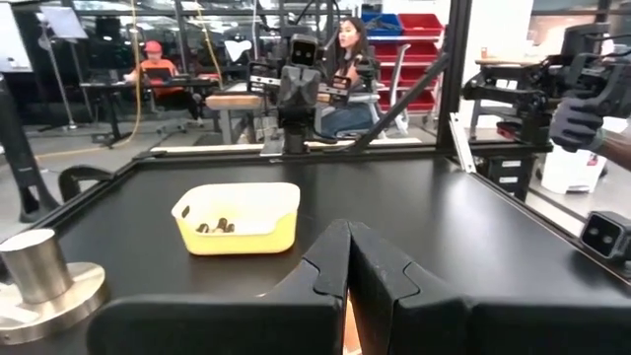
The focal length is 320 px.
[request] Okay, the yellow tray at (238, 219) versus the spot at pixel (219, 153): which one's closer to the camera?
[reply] The yellow tray at (238, 219)
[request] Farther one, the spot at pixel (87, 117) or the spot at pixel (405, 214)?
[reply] The spot at pixel (87, 117)
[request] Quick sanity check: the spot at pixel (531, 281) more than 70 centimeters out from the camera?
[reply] No
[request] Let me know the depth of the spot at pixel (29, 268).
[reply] About 30.6 centimeters
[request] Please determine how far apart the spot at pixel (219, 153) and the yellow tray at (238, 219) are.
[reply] About 37.9 centimeters
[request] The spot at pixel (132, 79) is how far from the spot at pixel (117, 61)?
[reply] About 29.0 centimeters
